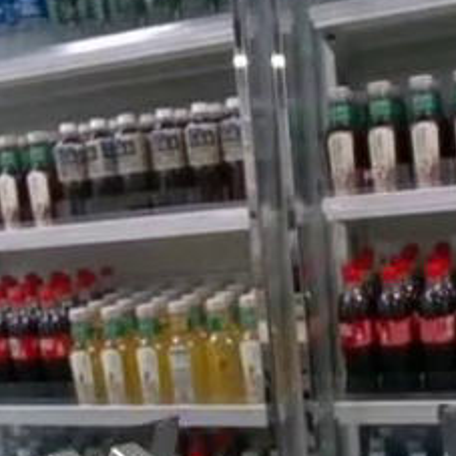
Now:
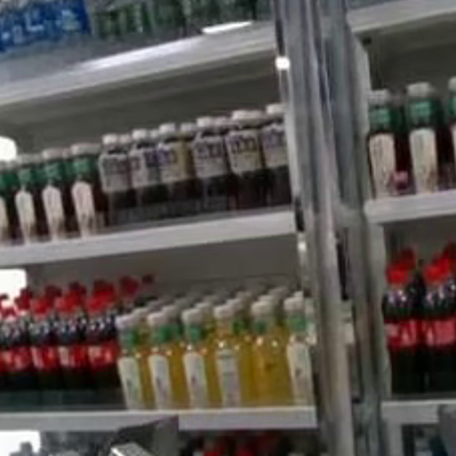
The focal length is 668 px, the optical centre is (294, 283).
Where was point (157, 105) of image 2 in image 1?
[116, 94]
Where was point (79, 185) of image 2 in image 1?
[34, 174]
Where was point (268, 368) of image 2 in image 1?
[221, 365]
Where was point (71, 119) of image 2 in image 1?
[28, 106]
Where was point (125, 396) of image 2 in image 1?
[77, 391]
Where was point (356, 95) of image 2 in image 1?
[319, 91]
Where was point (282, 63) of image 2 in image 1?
[239, 56]
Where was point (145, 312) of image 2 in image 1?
[100, 305]
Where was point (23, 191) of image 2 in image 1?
out of view
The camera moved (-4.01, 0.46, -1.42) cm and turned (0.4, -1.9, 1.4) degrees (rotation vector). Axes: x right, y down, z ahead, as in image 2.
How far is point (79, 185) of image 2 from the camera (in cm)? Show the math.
In image 1: (34, 174)
Lens distortion: small
Without the rotation = (34, 174) rotated by (-0.4, 1.9, -1.4) degrees = (57, 186)
Parallax in x = 57 − 79 = -22 px
Pixels from centre = 57 − 294 = -237 px
Depth = (focal length × move right − pixels from centre × move ahead) / parallax = (668 × (-4.01) − (-237) × (-1.42)) / (-22) = (-2678.68 − 336.54) / (-22) = -3015.22 / (-22) = 137.1 cm
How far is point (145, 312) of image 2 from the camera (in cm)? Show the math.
In image 1: (100, 305)
Lens distortion: small
Without the rotation = (100, 305) rotated by (-0.4, 1.9, -1.4) degrees = (124, 314)
Parallax in x = 124 − 145 = -21 px
Pixels from centre = 124 − 294 = -170 px
Depth = (focal length × move right − pixels from centre × move ahead) / parallax = (668 × (-4.01) − (-170) × (-1.42)) / (-21) = (-2678.68 − 241.4) / (-21) = -2920.08 / (-21) = 139.1 cm
